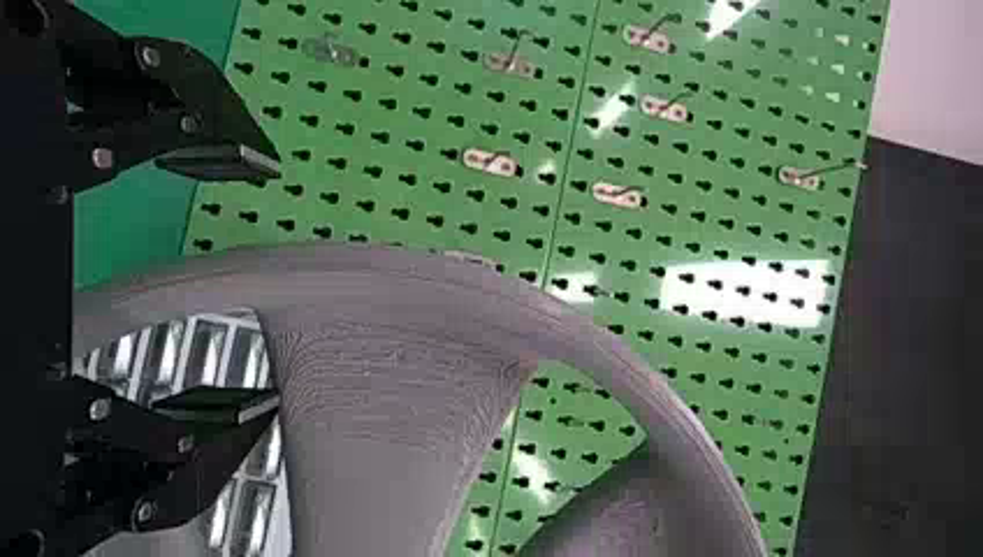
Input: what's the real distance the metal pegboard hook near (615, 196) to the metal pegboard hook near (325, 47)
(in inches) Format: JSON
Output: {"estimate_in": 18.1}
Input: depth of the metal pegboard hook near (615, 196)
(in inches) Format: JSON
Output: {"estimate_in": 29.3}
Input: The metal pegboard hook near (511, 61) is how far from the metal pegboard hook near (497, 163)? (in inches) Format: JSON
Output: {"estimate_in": 5.9}
